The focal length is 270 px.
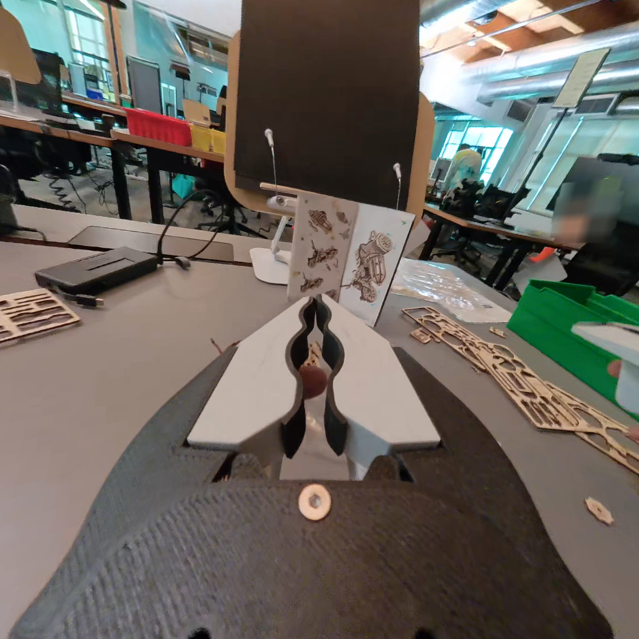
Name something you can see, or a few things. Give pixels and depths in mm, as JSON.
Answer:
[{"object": "green bin", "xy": [560, 331], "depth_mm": 455}, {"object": "propped-up booklet", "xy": [349, 266], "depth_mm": 419}]

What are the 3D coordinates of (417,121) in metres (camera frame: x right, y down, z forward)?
(0.165, -0.333, 0.451)

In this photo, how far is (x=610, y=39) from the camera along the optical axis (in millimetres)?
3543

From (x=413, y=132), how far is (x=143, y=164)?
5373 millimetres

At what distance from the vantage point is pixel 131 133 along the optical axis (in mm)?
1332

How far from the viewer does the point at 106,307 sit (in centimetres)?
32.2

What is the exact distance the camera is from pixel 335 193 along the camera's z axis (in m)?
0.42

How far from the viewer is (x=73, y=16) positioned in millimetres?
4530

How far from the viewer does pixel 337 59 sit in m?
0.40

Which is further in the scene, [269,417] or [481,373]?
[481,373]

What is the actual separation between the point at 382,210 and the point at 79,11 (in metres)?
7.74

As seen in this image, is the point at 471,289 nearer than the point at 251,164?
No

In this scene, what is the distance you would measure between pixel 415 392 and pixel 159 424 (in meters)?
0.07

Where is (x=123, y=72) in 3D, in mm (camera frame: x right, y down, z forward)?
(-3206, -4043, 4381)

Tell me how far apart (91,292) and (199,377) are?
1.153 feet

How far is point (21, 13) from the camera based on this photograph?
14.022 ft

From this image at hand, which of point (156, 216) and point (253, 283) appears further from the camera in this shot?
point (156, 216)

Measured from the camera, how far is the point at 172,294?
37.8cm
